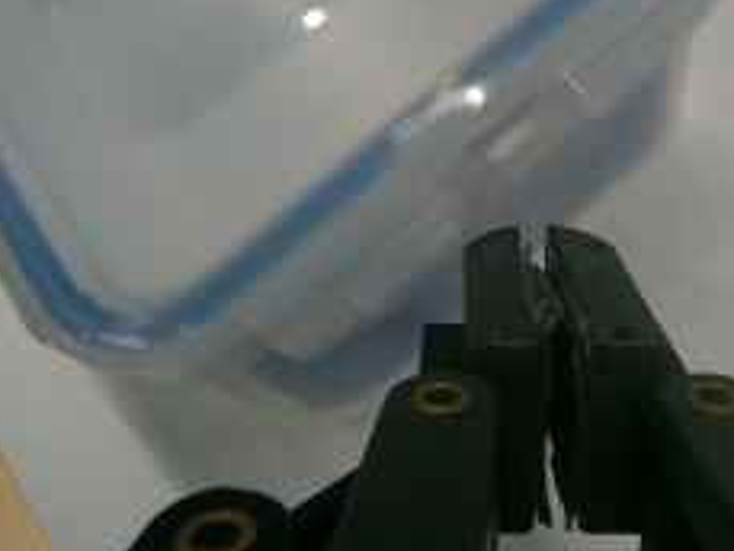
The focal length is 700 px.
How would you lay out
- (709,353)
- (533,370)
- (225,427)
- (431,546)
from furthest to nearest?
1. (225,427)
2. (709,353)
3. (533,370)
4. (431,546)

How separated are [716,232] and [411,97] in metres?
0.085

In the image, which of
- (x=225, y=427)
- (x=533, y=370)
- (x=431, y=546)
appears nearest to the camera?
(x=431, y=546)

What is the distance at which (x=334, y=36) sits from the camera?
20.1 centimetres

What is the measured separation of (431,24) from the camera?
0.191 meters

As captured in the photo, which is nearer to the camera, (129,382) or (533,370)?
(533,370)

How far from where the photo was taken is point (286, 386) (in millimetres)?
157

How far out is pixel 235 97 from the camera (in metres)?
0.202

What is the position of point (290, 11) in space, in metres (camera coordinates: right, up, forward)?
(-0.022, 0.079, 0.210)

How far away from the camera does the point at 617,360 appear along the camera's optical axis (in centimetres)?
7.5

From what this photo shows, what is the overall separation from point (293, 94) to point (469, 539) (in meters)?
0.160

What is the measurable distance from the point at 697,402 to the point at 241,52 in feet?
0.577

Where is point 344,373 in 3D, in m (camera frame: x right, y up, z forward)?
(-0.004, -0.021, 0.154)

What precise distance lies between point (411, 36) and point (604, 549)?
0.453ft

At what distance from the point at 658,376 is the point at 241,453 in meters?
0.103

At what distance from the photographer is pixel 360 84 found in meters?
0.190

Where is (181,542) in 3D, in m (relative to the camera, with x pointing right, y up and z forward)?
(-0.014, -0.021, 0.059)

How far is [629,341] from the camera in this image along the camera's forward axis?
0.249 feet

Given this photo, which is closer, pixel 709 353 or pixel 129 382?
pixel 709 353

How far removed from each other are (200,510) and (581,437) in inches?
1.59

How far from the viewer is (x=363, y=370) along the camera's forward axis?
0.500ft

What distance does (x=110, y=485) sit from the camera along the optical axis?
164mm
